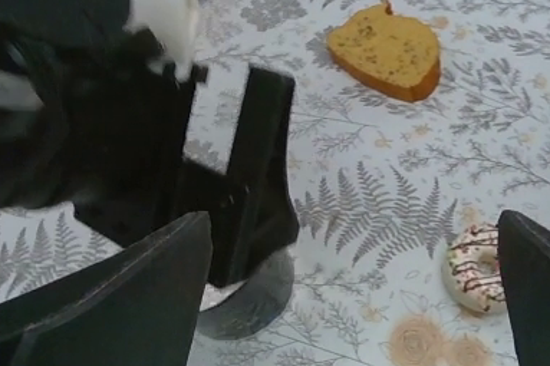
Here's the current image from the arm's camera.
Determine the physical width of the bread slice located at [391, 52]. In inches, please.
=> around 4.5 in
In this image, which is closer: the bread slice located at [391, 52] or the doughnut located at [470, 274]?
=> the doughnut
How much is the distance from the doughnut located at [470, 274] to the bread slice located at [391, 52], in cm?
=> around 23.7 cm
